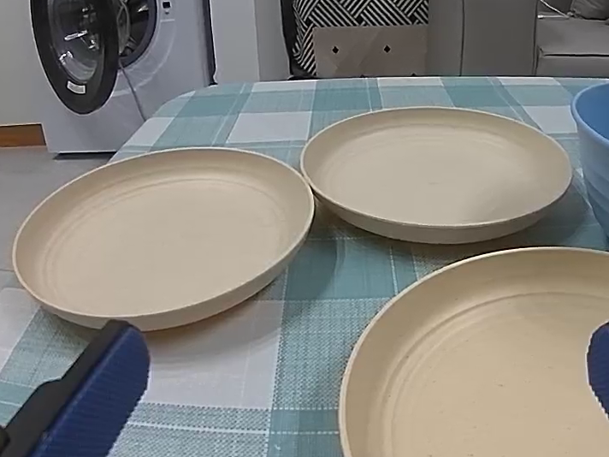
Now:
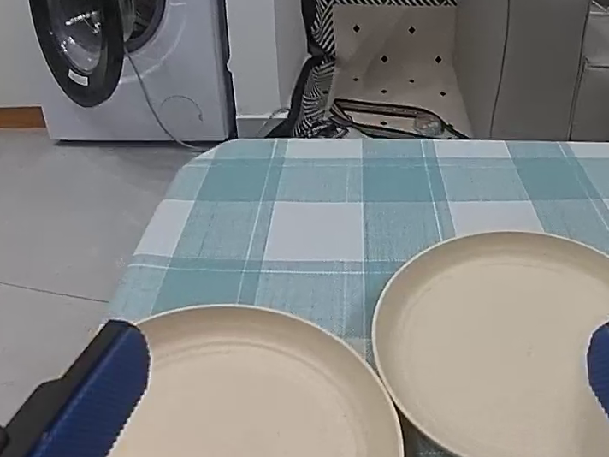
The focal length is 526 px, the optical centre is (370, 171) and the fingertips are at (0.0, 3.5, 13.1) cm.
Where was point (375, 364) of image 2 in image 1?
[302, 172]
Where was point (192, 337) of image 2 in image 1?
[150, 178]
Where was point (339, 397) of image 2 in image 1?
[272, 204]
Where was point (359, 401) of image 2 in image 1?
[287, 202]
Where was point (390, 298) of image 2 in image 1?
[323, 140]
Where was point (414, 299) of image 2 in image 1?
[345, 147]
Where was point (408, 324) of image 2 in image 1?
[339, 161]
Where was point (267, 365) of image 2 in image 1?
[212, 190]
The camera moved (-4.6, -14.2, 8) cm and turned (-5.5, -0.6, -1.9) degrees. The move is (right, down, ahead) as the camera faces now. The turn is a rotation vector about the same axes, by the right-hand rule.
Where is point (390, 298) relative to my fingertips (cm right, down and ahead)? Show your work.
Same point in image 1: (323, 140)
Lens distortion: small
Without the rotation = (323, 140) rotated by (5.5, 0.6, 1.9) degrees = (330, 87)
Shift in y = 87 - 298 = -211 px
Pixels from centre = 87 - 171 = -84 px
Depth = (focal length * move down - pixels from centre * move ahead) / shift = (526 * (-14.2) - (-84) * 8) / (-211) = (-7469.2 - (-672)) / (-211) = -6797.2 / (-211) = 32.2 cm
Right of the camera = (x - centre x) * depth / focal length = (390 - 370) * 32.2 / 526 = 1.2 cm
Down from the camera = (y - centre y) * depth / focal length = (298 - 171) * 32.2 / 526 = 7.8 cm
Offset = (right, down, depth) - fingertips = (1.2, 7.8, 32.2) - (0.0, 3.5, 13.1) = (1.2, 4.3, 19.1) cm
Between the fingers? no
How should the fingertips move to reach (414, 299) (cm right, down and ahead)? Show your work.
Same point in image 1: (345, 147)
Lens distortion: small
Without the rotation = (345, 147) rotated by (5.5, 0.6, 1.9) degrees = (352, 95)
Shift in y = 95 - 299 = -204 px
Pixels from centre = 95 - 171 = -76 px
Depth = (focal length * move down - pixels from centre * move ahead) / shift = (526 * (-14.2) - (-76) * 8) / (-204) = (-7469.2 - (-608)) / (-204) = -6861.2 / (-204) = 33.6 cm
Right of the camera: about 2.9 cm
Down from the camera: about 8.4 cm
Offset = (right, down, depth) - fingertips = (2.9, 8.4, 33.6) - (0.0, 3.5, 13.1) = (2.9, 4.9, 20.5) cm
Between the fingers? no
